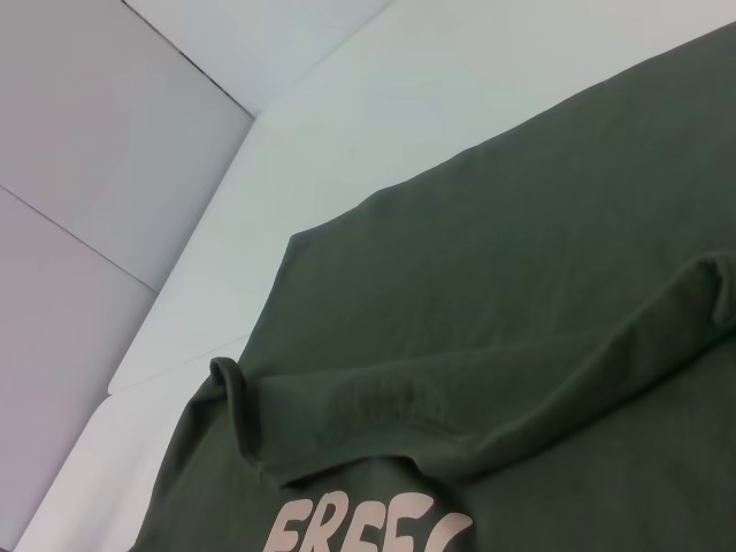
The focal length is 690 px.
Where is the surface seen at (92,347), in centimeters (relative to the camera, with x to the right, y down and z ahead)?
(-38.2, 9.5, 95.3)

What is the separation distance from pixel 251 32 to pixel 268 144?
18.7 centimetres

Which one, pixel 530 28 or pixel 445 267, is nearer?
pixel 445 267

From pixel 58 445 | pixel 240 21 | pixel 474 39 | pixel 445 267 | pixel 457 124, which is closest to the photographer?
pixel 445 267

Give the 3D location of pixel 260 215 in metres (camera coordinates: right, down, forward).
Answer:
(-0.146, -0.080, 0.889)

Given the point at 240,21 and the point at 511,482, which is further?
the point at 240,21

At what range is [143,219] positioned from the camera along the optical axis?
1.055m

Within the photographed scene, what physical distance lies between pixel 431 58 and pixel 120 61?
1.887 ft

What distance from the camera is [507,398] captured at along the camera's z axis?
0.356 metres

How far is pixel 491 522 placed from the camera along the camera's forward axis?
0.315 m

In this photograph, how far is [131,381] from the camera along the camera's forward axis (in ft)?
2.853

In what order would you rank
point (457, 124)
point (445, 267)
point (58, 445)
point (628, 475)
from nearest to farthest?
1. point (628, 475)
2. point (445, 267)
3. point (457, 124)
4. point (58, 445)

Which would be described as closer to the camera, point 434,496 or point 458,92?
point 434,496

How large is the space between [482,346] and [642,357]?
0.120 metres

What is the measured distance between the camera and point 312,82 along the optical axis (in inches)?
43.24

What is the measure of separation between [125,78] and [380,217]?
676 millimetres

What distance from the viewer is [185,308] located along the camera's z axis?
34.79 inches

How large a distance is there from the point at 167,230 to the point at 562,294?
823mm

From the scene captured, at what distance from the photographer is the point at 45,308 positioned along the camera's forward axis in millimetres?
925

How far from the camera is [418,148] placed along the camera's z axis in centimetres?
64.1

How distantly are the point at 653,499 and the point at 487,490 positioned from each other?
0.280 feet

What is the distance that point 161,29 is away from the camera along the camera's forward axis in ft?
3.760

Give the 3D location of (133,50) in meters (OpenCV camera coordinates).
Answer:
(-0.382, -0.362, 1.118)
